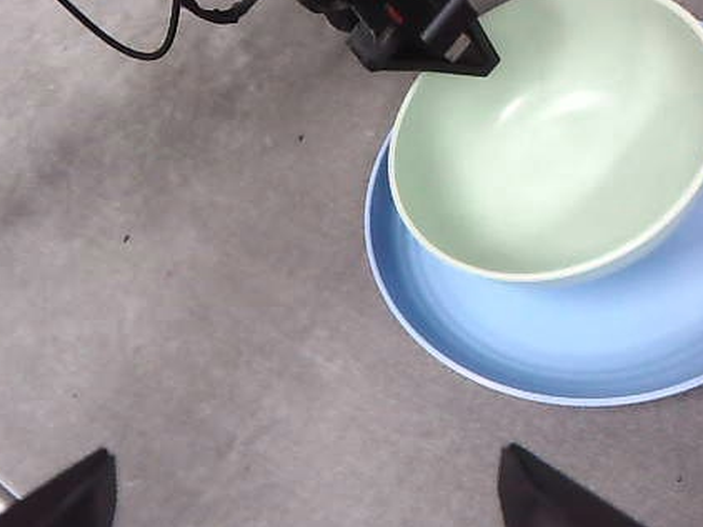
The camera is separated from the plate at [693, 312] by 33.6 centimetres.
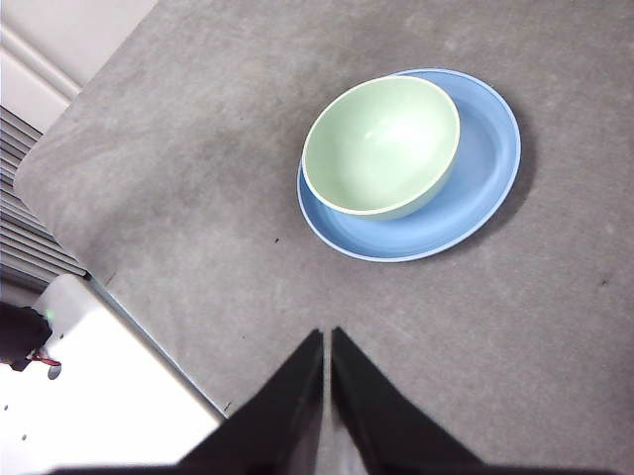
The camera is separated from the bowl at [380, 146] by 44.0 centimetres.
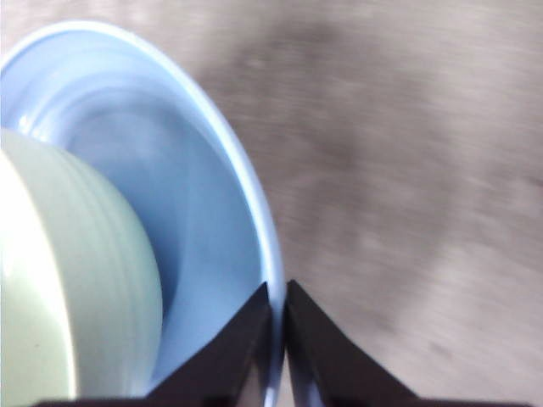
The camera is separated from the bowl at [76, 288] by 10.5 centimetres.
